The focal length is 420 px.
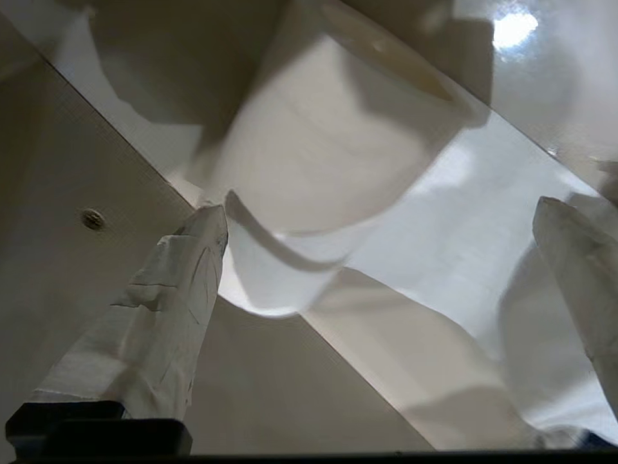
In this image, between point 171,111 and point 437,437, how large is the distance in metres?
0.291

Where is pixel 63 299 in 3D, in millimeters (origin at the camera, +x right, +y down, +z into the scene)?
(-77, 21, 135)

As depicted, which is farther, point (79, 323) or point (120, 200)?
point (120, 200)

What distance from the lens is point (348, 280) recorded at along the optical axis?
0.709 ft

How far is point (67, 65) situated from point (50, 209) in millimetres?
60

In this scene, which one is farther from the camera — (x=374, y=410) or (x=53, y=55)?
(x=374, y=410)

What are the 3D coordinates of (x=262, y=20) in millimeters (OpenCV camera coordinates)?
(-16, -74, 146)

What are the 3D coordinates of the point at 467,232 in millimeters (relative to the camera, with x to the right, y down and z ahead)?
(73, 0, 186)

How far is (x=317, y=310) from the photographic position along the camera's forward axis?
0.235 meters

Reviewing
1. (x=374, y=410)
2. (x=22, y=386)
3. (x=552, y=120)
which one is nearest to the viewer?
(x=22, y=386)

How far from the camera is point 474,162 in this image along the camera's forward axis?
16.3 cm

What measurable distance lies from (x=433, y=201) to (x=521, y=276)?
0.066 meters

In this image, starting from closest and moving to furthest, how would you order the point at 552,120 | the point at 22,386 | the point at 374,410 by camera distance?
the point at 22,386 < the point at 552,120 < the point at 374,410

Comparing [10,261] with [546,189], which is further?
[546,189]

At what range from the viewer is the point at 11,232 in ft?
0.429

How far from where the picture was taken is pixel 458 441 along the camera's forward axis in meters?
0.309

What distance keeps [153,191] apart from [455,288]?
0.152 metres

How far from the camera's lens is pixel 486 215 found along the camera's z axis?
179 millimetres

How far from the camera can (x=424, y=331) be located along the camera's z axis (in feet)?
0.770

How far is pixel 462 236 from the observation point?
0.187 m

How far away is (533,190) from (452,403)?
176 mm

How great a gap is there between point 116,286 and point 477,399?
0.777 ft

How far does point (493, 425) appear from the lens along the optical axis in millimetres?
290
